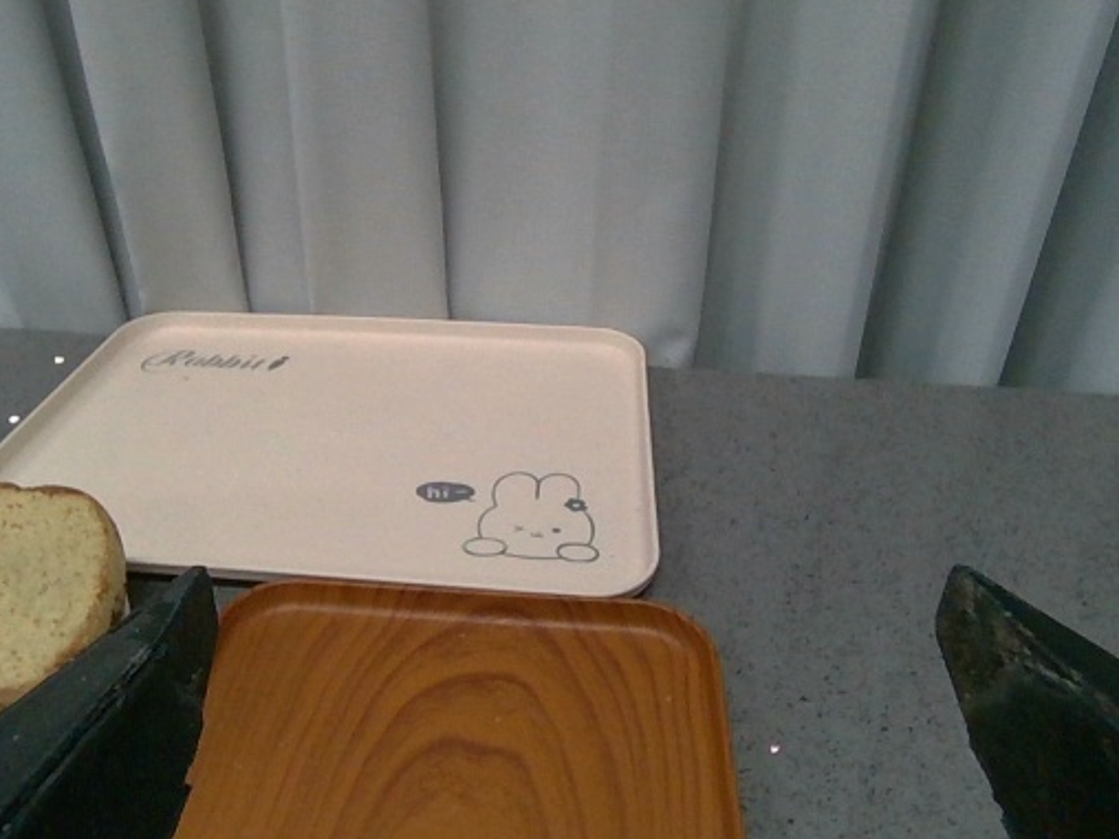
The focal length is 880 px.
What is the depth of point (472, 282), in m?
0.617
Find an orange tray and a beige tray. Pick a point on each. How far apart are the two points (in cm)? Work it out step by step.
Orange tray: pixel (415, 745), depth ≈ 35.0 cm
Beige tray: pixel (250, 445), depth ≈ 53.5 cm
Gap in the image plane ≈ 15.9 cm
Depth gap = 53.5 - 35.0 = 18.5 cm
Straight-line distance = √(gap in the image plane² + depth gap²) = √(15.9² + 18.5²) = 24.4 cm
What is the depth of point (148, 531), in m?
0.467
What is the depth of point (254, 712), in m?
0.364
